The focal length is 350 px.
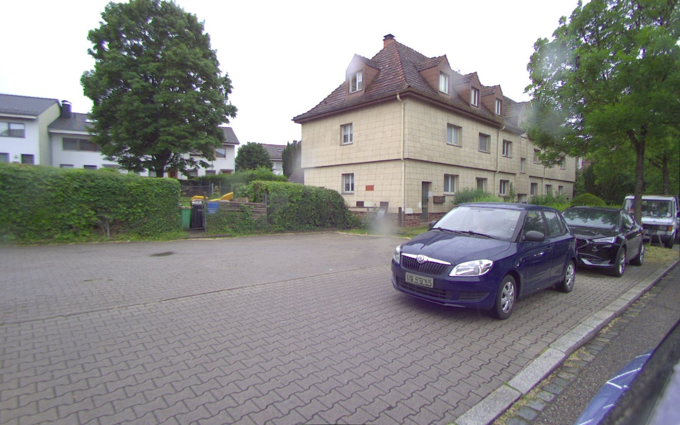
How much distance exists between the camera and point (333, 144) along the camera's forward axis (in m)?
20.2

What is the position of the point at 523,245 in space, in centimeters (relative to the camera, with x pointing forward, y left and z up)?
(475, -254, -49)

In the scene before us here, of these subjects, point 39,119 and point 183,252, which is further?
point 39,119

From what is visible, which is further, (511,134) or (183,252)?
(511,134)

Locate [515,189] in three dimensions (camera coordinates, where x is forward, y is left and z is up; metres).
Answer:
(25.43, -13.04, 1.30)

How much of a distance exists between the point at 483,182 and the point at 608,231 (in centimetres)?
1589

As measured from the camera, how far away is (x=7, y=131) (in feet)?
104

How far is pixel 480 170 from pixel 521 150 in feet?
21.1

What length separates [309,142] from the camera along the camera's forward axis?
2178cm

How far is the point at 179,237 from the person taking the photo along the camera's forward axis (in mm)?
11552

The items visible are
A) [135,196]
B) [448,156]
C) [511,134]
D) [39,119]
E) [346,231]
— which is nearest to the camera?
[135,196]

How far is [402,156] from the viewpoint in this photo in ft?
54.1

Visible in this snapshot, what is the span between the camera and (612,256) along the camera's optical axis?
748 cm

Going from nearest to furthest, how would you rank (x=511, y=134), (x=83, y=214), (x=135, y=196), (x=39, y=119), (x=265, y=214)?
(x=83, y=214) → (x=135, y=196) → (x=265, y=214) → (x=511, y=134) → (x=39, y=119)

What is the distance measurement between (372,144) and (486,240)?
13739 millimetres

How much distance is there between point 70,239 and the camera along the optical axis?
32.8ft

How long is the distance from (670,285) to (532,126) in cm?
922

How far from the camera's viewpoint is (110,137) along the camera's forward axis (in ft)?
85.2

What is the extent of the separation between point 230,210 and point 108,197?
396 centimetres

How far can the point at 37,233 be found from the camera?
9659mm

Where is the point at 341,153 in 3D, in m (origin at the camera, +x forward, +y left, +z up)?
(19.61, -0.36, 2.97)

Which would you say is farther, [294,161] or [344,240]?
[294,161]

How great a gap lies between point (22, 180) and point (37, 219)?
42.4 inches
